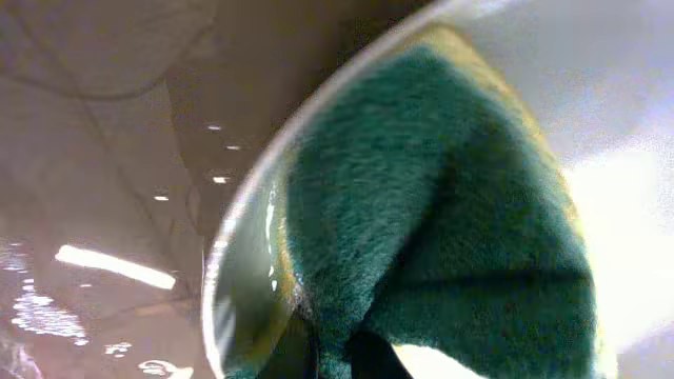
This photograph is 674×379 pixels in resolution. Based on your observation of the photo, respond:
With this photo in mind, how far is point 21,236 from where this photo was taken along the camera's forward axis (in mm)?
88

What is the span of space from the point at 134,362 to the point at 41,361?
2.8 centimetres

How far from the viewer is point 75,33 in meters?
0.066

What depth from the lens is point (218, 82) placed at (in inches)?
2.94

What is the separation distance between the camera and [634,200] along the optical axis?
0.109 m

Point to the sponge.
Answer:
(442,222)

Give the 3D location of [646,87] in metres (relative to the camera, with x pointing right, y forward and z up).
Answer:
(0.081, 0.089, 0.027)

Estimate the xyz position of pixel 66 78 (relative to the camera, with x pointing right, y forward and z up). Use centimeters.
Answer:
(-5.6, 7.0, 2.3)

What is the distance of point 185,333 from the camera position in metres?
0.117

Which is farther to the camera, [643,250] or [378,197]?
[643,250]

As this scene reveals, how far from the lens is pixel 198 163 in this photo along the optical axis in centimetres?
8.4

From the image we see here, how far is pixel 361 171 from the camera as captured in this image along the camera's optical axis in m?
0.089

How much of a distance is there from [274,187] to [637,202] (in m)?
0.115

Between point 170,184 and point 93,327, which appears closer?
point 170,184

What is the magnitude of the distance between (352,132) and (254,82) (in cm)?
2.6

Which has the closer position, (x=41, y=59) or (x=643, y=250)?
(x=41, y=59)

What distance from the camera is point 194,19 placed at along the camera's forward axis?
0.068m

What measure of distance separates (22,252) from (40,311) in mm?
25
